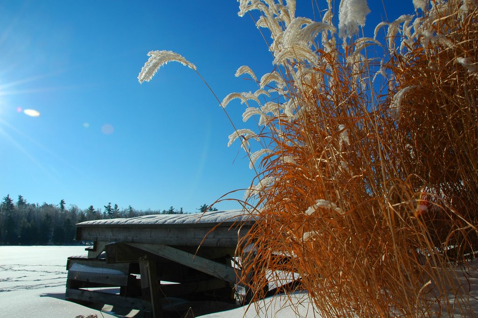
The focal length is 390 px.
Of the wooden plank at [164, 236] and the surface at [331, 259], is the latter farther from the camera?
nope
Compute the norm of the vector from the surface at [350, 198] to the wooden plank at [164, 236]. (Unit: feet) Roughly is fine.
10
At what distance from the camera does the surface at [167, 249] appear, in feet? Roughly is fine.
16
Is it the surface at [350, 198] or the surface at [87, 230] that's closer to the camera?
surface at [350, 198]
